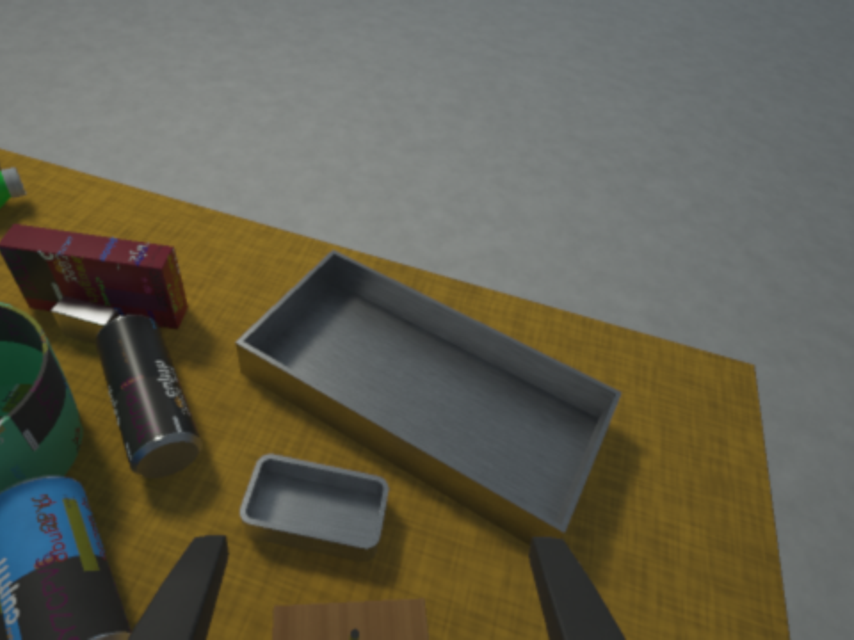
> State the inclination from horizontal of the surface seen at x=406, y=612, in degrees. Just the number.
0
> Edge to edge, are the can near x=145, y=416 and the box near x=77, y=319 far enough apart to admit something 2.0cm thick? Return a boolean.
False
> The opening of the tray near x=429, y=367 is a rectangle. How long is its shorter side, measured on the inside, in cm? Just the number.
13.6
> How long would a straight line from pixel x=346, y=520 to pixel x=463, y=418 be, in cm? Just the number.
13.7
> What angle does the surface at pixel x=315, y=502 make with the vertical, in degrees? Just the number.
90
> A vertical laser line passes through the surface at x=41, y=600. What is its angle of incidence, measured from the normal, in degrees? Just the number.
1
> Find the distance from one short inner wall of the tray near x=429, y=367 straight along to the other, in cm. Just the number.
28.9
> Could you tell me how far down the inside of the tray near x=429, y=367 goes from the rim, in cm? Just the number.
4.0
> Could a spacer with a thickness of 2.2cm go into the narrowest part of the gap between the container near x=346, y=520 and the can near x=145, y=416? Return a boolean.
True
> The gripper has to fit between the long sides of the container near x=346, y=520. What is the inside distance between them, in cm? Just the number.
4.8
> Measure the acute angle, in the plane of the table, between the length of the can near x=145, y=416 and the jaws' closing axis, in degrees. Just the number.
62
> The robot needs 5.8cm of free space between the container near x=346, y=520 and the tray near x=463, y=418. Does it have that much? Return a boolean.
False
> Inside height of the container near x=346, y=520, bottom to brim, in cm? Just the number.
2.4
